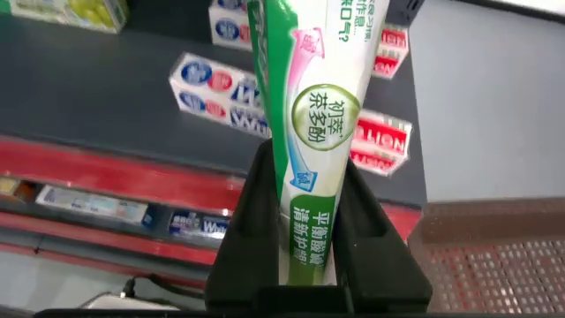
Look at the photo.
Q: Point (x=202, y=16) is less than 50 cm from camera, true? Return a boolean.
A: true
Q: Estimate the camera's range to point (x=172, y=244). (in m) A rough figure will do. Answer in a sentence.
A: The camera is separated from point (x=172, y=244) by 0.71 m.
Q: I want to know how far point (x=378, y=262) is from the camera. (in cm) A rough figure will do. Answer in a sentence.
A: From the lens, point (x=378, y=262) is about 7 cm away.
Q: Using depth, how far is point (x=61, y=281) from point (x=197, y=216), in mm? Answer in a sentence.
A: The Euclidean distance from point (x=61, y=281) to point (x=197, y=216) measures 882 mm.
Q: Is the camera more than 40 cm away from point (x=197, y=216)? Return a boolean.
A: true
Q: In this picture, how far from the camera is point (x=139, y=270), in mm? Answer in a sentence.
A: The estimated depth of point (x=139, y=270) from the camera is 1169 mm.
